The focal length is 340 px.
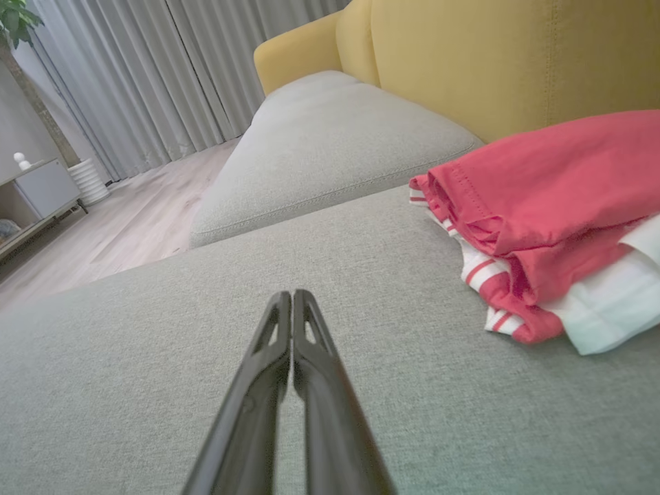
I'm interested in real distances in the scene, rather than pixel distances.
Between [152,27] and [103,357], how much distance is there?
12.261 ft

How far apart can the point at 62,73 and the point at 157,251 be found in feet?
9.58

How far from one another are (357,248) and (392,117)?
0.54 metres

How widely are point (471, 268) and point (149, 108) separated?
12.753 ft

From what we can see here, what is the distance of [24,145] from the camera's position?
256.9cm

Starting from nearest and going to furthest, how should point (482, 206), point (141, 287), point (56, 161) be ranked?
point (482, 206) < point (141, 287) < point (56, 161)

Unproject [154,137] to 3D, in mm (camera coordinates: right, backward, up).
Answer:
(-1827, -3424, 1156)

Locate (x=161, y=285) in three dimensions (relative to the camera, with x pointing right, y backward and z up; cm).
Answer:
(-17.9, -34.1, -4.0)

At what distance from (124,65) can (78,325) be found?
12.256 feet

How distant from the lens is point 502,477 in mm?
133

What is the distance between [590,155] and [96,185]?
3.53 m

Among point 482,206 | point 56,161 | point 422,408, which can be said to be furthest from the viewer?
point 56,161

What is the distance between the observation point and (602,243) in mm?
183

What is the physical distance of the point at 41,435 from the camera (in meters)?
0.20

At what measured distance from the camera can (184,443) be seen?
172mm

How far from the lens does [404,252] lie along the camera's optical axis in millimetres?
270

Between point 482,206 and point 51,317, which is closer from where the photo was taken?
point 482,206

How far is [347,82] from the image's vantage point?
1.59 metres

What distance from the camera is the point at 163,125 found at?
3.39 metres

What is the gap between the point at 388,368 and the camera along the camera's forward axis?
0.600 feet

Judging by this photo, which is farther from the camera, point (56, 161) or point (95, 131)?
point (95, 131)

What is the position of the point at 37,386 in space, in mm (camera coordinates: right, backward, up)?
(-246, -246, -116)
